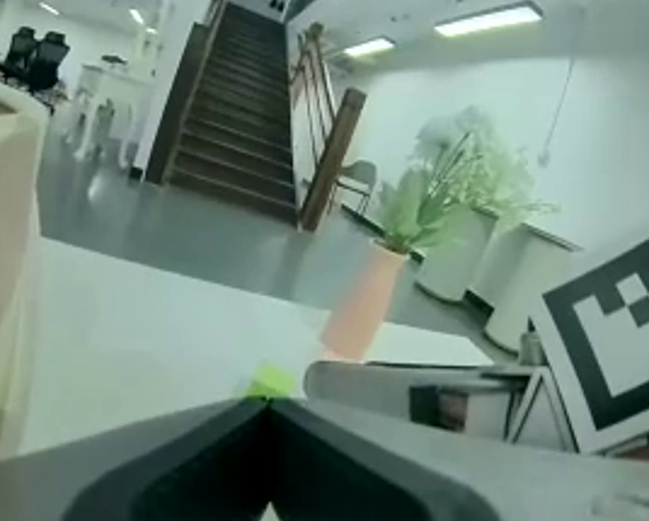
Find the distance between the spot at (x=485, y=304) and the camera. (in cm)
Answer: around 279.9 cm
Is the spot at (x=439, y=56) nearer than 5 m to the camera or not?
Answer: yep
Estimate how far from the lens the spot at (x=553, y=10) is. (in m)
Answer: around 2.419 m
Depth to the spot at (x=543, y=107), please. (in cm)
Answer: around 252.5 cm
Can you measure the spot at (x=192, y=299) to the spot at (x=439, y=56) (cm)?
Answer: around 418.3 cm
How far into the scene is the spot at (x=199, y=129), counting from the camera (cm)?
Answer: around 303.6 cm
